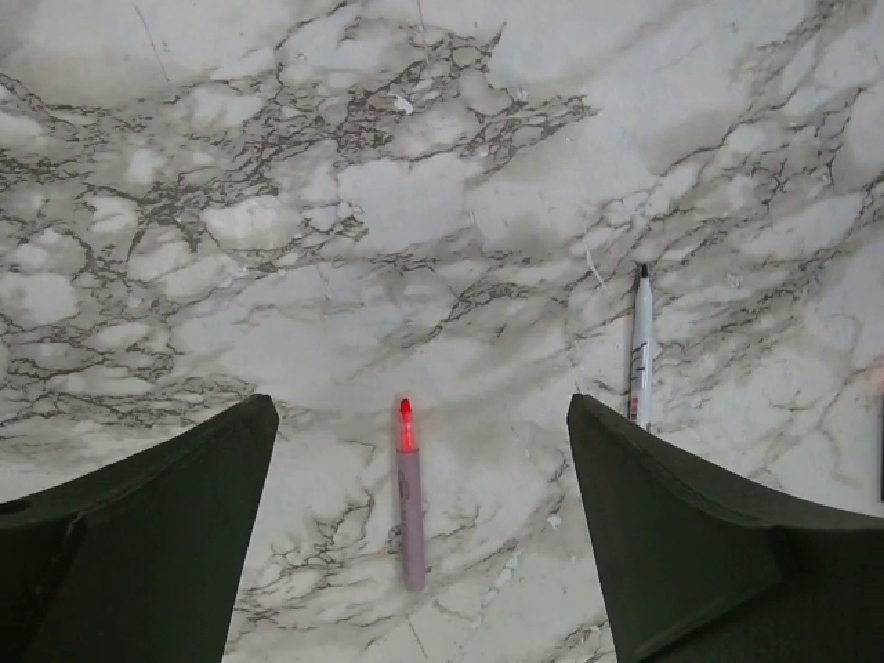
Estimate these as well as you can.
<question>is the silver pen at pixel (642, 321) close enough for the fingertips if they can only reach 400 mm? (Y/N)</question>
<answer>Y</answer>
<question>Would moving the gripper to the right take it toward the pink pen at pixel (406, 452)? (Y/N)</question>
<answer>N</answer>
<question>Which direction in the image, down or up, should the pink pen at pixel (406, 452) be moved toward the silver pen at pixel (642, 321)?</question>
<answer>Up</answer>
